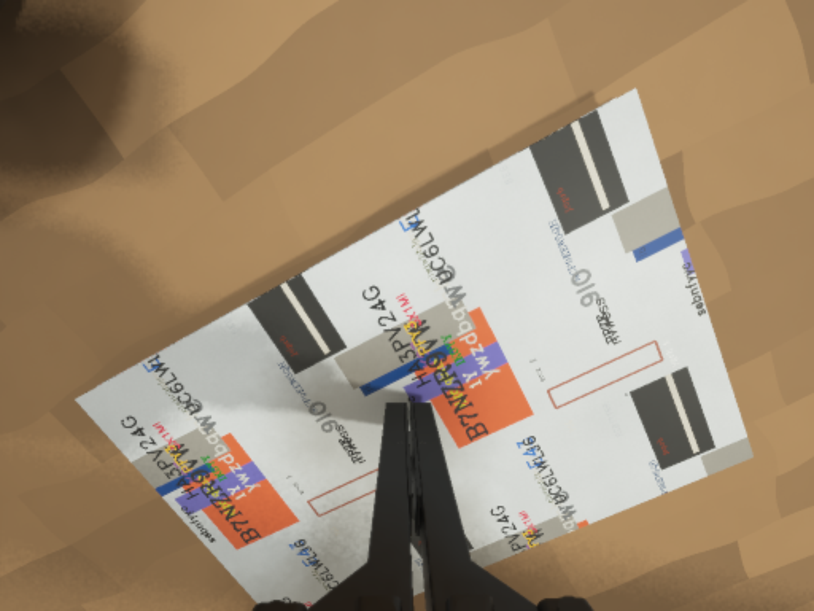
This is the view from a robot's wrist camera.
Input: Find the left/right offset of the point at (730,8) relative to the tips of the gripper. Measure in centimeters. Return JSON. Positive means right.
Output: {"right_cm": 9}
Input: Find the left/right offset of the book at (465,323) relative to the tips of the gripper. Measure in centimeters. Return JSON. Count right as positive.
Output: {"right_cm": 2}
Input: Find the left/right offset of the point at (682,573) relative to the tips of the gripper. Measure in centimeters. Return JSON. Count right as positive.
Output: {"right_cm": 12}
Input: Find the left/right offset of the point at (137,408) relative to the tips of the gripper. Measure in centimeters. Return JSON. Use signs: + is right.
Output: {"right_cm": -9}
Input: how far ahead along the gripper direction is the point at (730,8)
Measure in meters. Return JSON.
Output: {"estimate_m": 0.01}
